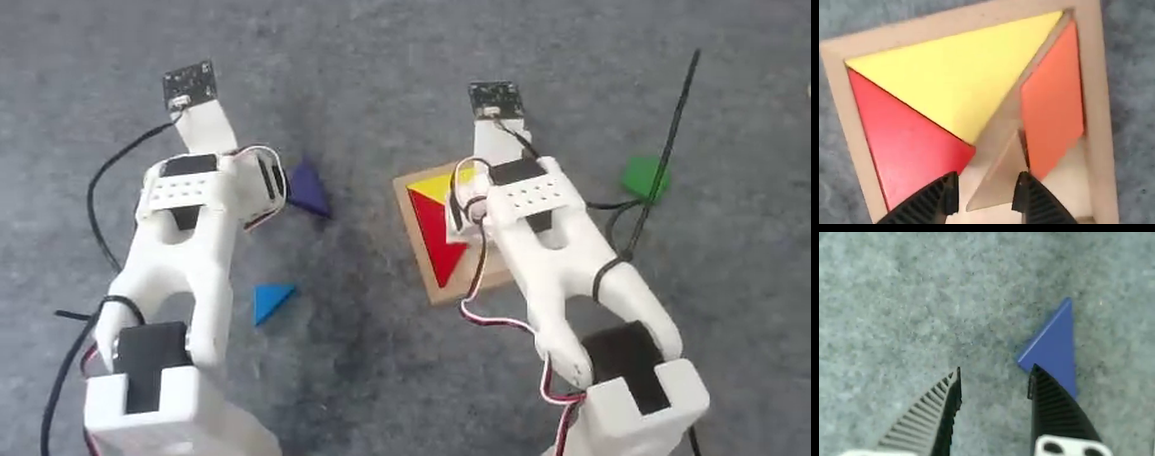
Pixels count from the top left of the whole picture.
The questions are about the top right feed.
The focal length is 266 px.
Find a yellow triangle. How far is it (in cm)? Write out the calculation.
Location: (959, 79)
Opposite edges: (953, 35), (977, 139)
Size in the image = sqrt((977 - 953)**2 + (139 - 35)**2) = 107 px
Real size ~ 4.7 cm
Distance from the camera = focal length * real size / size in the image = 266 * 4.7 / 107 = 11.7 cm
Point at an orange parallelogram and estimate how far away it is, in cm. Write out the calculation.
Location: (1054, 109)
Opposite edges: (1021, 102), (1082, 98)
Size in the image = sqrt((1082 - 1021)**2 + (102 - 98)**2) = 61 px
Real size ~ 2.6 cm
Distance from the camera = focal length * real size / size in the image = 266 * 2.6 / 61 = 11.3 cm
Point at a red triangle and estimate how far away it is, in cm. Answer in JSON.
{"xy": [906, 144], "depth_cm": 12.6}
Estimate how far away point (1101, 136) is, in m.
0.120
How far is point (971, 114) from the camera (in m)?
0.121
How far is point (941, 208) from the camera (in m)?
0.106
